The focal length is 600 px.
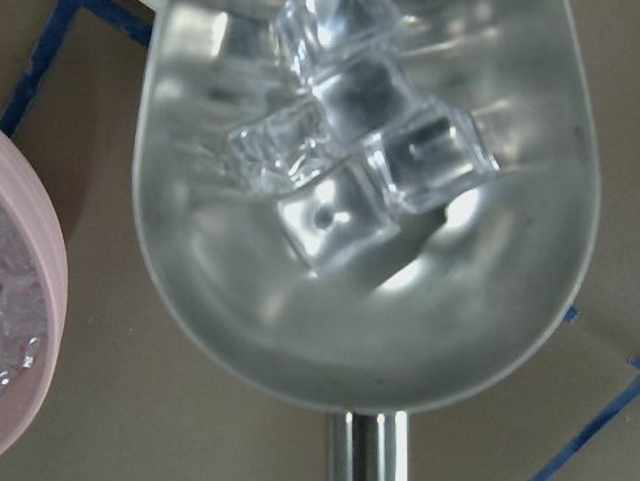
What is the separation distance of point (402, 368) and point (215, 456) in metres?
0.31

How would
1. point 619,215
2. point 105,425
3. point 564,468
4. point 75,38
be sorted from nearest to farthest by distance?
1. point 75,38
2. point 619,215
3. point 105,425
4. point 564,468

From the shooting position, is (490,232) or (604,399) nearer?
(490,232)

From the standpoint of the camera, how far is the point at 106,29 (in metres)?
0.28

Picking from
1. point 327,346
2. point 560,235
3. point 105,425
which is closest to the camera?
point 327,346

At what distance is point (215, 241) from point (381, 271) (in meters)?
0.04

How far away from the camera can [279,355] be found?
116 millimetres

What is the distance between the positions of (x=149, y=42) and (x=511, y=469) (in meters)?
0.35

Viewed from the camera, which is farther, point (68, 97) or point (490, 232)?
point (68, 97)

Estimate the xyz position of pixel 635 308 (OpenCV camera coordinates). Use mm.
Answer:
(189, 41, 365)

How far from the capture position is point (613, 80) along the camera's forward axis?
0.31 m

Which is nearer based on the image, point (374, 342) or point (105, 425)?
point (374, 342)

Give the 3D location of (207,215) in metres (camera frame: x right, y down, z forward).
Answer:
(-0.024, -0.005, 0.126)

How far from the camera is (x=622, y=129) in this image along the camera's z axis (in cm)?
32.0

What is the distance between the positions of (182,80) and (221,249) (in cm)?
4.6

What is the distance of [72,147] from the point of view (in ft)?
1.01

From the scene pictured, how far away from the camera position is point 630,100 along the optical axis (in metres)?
0.31

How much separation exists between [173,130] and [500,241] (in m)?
0.08

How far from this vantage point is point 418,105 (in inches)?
5.38

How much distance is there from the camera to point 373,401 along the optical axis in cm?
11.5

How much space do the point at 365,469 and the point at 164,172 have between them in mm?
73

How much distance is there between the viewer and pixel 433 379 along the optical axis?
0.381 ft

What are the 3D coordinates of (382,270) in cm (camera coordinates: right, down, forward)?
(1.3, 0.6, 12.6)
